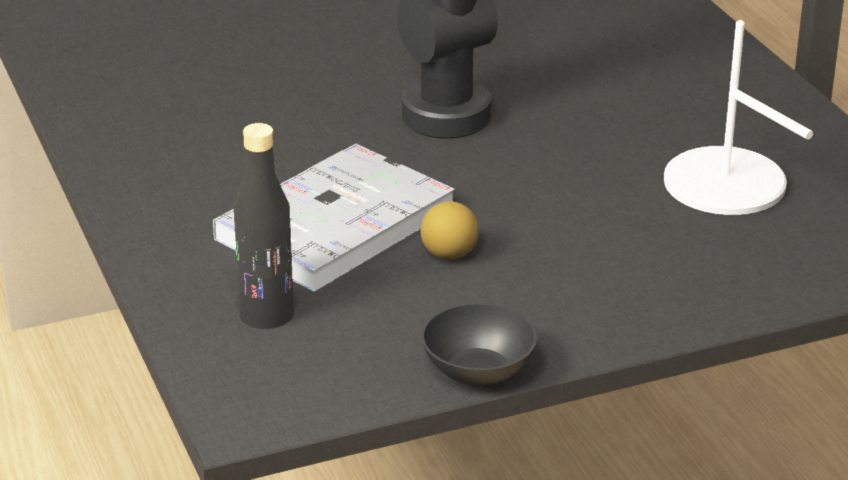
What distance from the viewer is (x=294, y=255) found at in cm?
223.8

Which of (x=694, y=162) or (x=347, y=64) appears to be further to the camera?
(x=347, y=64)

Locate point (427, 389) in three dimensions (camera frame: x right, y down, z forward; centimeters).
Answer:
(0.4, 15.6, 207.4)

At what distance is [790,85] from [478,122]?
1.441ft

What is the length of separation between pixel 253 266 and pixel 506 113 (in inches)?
22.50

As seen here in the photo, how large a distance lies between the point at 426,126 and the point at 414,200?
0.200 metres

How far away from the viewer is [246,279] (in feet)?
7.013

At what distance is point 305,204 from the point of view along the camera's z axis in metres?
2.331

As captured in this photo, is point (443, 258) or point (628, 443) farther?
point (628, 443)

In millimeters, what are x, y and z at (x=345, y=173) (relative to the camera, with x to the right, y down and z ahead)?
(-94, -80, 2392)

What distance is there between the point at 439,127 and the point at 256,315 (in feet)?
1.519

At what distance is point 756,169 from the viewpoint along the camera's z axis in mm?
2430

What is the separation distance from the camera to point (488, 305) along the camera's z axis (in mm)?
2128

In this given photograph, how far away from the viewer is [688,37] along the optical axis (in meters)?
2.763

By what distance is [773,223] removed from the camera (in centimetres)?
235.2

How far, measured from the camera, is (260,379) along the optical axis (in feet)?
6.850

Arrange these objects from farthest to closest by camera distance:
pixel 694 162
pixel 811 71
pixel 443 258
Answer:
pixel 811 71, pixel 694 162, pixel 443 258
